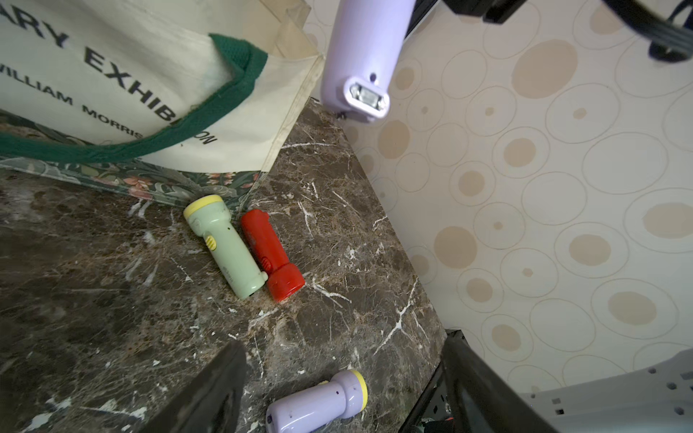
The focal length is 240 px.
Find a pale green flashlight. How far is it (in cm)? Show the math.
Position in the image: (208, 215)
Endpoints: (198, 199), (253, 292)
Apparent size = √((253 - 198)² + (292 - 199)²) = 108 px
Physical size ≈ 12.0 cm
Depth = focal length × physical size / apparent size = 240 × 12.0 / 108 = 26.7 cm
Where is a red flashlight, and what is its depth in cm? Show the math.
Position in the image: (285, 281)
Endpoints: (247, 212), (291, 293)
Apparent size = √((291 - 247)² + (293 - 212)²) = 92 px
Physical size ≈ 12.0 cm
Depth = focal length × physical size / apparent size = 240 × 12.0 / 92 = 31.3 cm
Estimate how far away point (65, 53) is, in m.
0.148
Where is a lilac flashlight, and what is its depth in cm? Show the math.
Position in the image: (369, 30)
Endpoints: (329, 46), (396, 62)
Apparent size = √((396 - 329)² + (62 - 46)²) = 69 px
Physical size ≈ 3.4 cm
Depth = focal length × physical size / apparent size = 240 × 3.4 / 69 = 11.8 cm
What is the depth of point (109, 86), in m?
0.165
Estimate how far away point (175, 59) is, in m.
0.149
